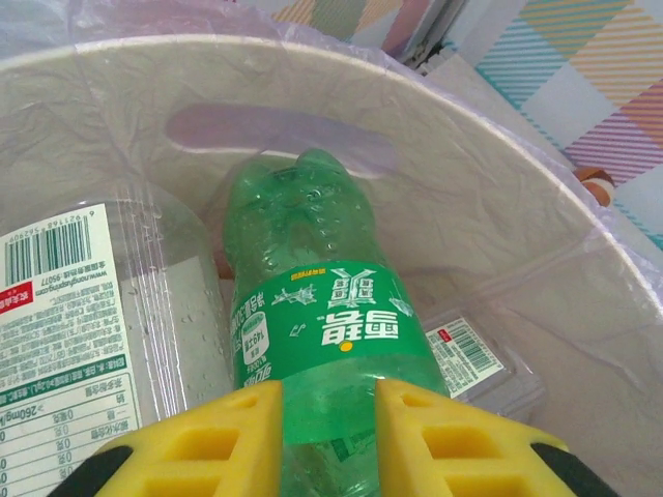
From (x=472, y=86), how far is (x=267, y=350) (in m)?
0.571

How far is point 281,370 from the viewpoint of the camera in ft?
0.317

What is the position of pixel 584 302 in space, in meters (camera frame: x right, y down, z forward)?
(0.087, 0.018, 0.135)

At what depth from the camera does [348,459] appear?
0.101 meters

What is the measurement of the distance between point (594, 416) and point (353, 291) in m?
0.099

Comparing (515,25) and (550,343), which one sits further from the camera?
(515,25)

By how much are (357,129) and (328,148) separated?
13 millimetres

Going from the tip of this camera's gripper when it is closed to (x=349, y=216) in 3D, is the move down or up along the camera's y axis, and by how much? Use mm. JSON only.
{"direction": "up", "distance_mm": 46}

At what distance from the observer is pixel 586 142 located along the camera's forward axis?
1.809 ft

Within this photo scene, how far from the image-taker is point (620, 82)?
19.00 inches

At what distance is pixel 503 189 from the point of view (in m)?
0.142

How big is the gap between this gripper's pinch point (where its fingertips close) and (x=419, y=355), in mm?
25

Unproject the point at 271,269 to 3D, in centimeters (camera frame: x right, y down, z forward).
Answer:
(-1.5, 0.6, 11.8)

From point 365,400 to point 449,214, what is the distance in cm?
9.0

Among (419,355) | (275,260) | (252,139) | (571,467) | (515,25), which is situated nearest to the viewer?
(571,467)

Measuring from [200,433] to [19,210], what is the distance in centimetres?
9.5

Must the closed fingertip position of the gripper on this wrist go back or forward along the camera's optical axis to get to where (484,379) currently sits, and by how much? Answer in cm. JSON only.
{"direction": "forward", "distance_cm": 5.8}

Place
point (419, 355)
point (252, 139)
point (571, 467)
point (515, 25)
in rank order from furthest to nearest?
point (515, 25) > point (252, 139) > point (419, 355) > point (571, 467)

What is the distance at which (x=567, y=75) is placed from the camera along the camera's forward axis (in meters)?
0.517

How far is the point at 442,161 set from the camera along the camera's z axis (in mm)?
147

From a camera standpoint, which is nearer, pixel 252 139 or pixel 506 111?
pixel 252 139

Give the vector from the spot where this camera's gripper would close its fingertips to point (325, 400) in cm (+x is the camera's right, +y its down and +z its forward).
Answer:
(-0.1, -0.1, 0.1)

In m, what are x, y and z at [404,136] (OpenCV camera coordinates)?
(0.028, -0.041, 0.146)

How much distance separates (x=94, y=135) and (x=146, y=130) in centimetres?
1.4

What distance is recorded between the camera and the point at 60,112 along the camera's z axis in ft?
0.342

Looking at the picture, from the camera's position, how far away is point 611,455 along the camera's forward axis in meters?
0.130

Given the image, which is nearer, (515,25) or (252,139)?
(252,139)
